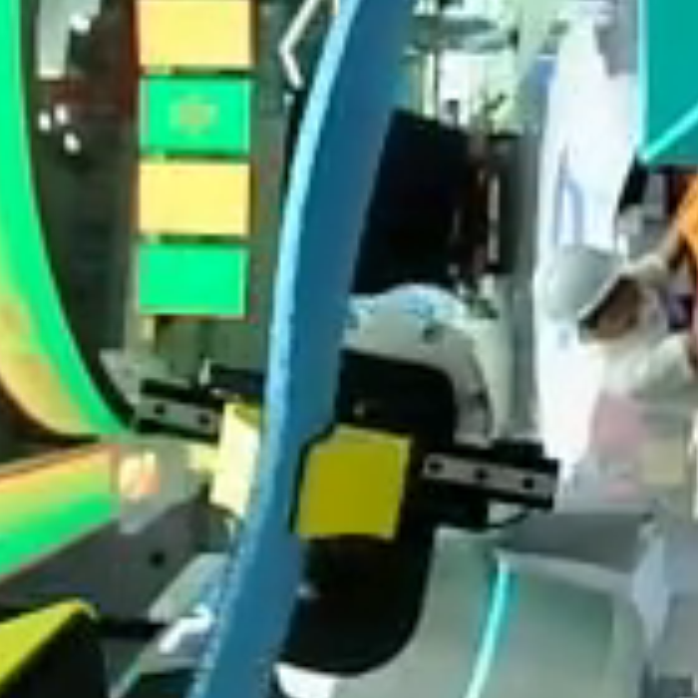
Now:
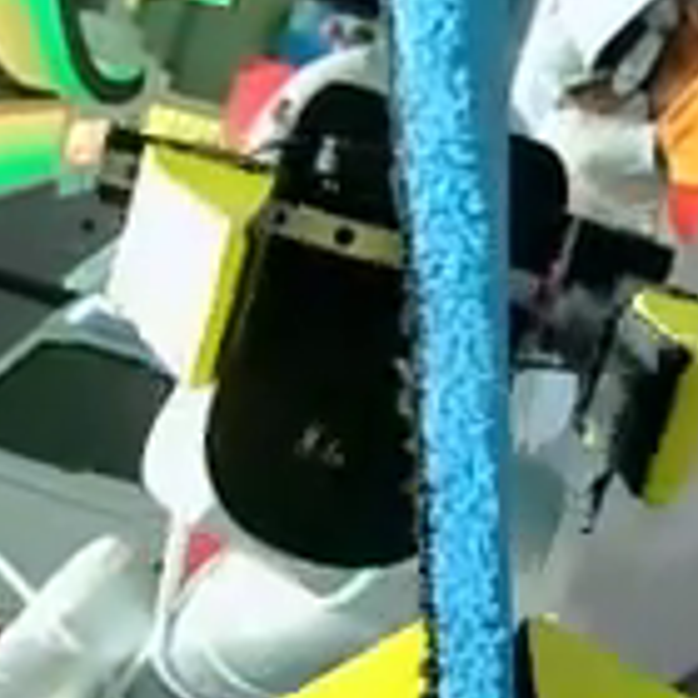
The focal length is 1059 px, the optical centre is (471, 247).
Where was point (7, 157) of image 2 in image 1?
[62, 507]
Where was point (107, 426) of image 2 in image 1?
out of view
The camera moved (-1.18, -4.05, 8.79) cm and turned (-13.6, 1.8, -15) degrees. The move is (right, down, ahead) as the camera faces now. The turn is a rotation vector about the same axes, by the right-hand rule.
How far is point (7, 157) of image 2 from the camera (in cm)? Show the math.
Same point in image 1: (62, 507)
Lens distortion: too large to triangulate
Estimated depth: about 773.8 cm
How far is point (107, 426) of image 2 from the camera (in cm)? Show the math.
Same point in image 1: out of view, so can't triangulate
Estimated depth: about 561.6 cm
